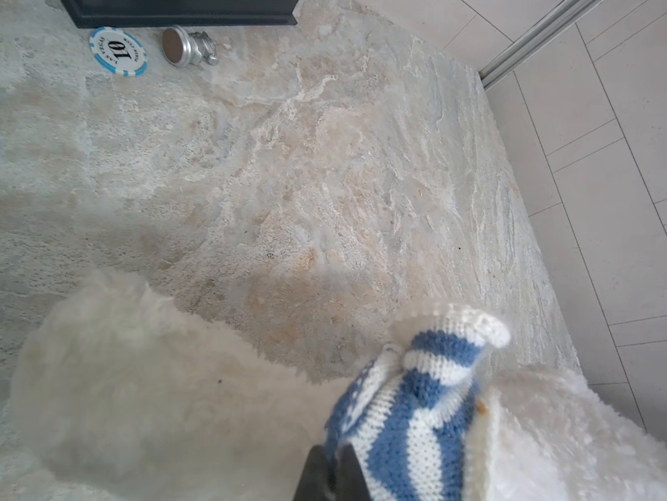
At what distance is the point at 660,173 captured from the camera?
1.944 ft

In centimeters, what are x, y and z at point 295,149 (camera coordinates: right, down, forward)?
(-4.2, -9.8, 36.6)

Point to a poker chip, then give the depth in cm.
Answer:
(118, 51), 28.1 cm

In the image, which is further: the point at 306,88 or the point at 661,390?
the point at 661,390

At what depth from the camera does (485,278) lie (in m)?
0.515

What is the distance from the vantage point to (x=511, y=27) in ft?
2.324

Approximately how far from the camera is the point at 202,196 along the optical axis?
0.286 meters

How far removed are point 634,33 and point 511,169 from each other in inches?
10.80

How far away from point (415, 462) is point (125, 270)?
221 mm

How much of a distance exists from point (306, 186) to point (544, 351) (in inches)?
18.74

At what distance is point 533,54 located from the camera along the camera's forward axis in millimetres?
745

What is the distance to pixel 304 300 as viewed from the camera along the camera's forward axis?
312 mm

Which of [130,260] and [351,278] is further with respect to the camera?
[351,278]

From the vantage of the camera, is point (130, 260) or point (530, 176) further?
point (530, 176)

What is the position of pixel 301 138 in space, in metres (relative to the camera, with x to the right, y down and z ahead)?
(-0.036, -0.113, 0.378)

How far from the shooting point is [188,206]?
275mm

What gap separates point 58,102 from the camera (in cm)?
24.4

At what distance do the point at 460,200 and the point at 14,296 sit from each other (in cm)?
53.1

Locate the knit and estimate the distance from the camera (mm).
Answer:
(412, 418), 102 mm
